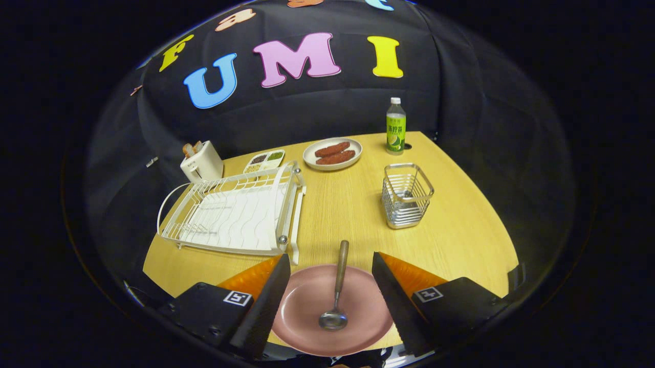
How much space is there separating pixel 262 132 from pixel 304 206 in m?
0.545

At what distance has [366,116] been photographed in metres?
0.700

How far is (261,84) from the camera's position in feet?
1.744

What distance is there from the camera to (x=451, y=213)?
301 millimetres

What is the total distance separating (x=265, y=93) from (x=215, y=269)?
0.755 meters

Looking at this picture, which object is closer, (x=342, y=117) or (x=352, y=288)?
(x=352, y=288)

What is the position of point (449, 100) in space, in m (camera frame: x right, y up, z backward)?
(0.621, 0.549, -0.587)

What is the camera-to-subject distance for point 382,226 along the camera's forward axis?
0.315m

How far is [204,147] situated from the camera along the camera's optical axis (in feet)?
1.635

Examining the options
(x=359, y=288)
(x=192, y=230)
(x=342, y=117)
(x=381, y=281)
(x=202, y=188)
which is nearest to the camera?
(x=381, y=281)

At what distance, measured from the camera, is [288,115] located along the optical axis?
0.662m

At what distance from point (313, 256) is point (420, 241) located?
0.202m

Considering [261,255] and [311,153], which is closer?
[261,255]

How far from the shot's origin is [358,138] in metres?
0.637

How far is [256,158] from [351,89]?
0.530 m

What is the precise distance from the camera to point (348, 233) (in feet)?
1.037

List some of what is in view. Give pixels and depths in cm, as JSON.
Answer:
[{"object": "light wood-grain desk", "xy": [460, 240], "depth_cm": 24.6}, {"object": "pink plate", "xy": [312, 312], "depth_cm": 19.3}, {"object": "white dish rack", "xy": [230, 212], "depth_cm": 41.8}, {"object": "silver spoon", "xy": [336, 299], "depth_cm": 20.3}]

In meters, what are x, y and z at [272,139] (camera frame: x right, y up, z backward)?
(-0.284, 0.282, -0.737)
